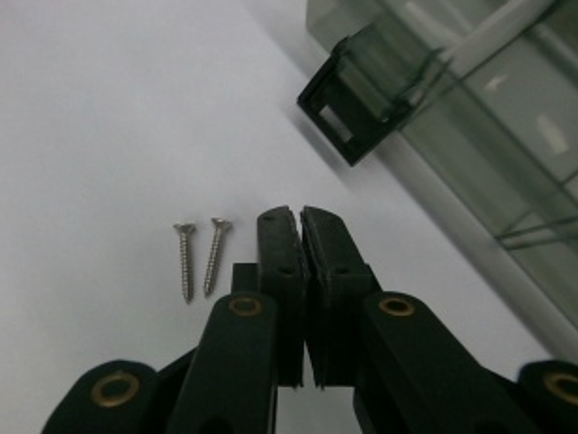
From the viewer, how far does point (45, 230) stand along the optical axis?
12.8cm

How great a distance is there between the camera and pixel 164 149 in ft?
0.439

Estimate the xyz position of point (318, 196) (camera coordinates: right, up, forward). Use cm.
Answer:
(0.9, 0.7, 13.2)

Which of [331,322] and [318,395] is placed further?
[318,395]

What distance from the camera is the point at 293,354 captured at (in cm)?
7.5

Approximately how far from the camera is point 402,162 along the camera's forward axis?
134 millimetres

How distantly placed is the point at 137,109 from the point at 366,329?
0.109 metres

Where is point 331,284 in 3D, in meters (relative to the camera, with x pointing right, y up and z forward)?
(0.008, -0.012, 0.074)

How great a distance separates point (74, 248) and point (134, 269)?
2.1 centimetres

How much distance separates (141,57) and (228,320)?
0.372 ft

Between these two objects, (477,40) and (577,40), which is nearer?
(477,40)

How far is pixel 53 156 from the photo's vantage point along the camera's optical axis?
13.3 cm

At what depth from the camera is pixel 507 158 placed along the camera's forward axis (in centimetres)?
9.6

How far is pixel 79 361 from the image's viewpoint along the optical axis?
0.120m

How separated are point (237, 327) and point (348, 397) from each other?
71 mm

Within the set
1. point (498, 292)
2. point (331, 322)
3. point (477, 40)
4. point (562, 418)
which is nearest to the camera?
point (562, 418)

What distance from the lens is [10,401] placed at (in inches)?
4.62
